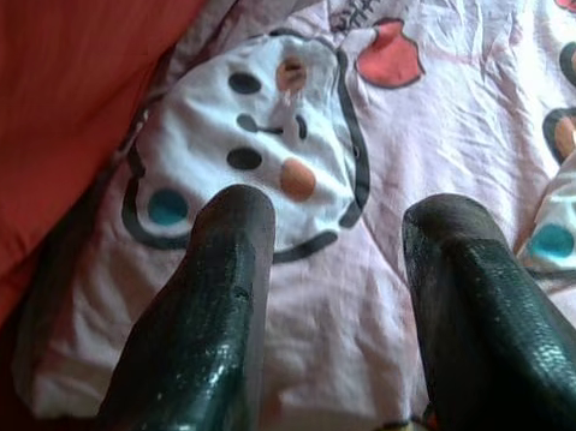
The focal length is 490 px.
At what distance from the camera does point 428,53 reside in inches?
15.90

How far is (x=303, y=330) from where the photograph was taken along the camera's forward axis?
0.971 ft

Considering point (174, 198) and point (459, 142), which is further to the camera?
point (459, 142)

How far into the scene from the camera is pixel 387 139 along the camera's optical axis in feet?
1.182

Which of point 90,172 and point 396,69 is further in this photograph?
point 396,69

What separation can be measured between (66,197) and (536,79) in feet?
1.288

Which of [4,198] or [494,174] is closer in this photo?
[4,198]

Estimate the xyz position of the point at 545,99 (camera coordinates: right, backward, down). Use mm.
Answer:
(223, -406, -101)

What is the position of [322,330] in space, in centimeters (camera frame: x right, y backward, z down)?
(2.1, -29.6, 7.0)

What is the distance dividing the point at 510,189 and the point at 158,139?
0.845 ft

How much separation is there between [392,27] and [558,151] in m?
0.171

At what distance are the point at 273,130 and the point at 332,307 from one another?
132 millimetres

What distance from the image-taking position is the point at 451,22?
421 mm

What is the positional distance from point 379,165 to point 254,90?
10.7 cm

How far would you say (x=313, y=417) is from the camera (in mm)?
295

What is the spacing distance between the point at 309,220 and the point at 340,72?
0.129 meters

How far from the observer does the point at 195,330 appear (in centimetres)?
5.9

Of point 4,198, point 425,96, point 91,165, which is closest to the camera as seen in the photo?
point 4,198

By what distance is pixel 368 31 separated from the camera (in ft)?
1.287

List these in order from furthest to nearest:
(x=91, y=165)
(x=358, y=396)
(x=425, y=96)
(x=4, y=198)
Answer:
1. (x=425, y=96)
2. (x=91, y=165)
3. (x=358, y=396)
4. (x=4, y=198)

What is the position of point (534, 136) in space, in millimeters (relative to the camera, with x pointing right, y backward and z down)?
(200, -381, -64)

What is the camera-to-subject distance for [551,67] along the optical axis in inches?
16.84

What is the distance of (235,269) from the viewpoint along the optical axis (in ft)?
0.226
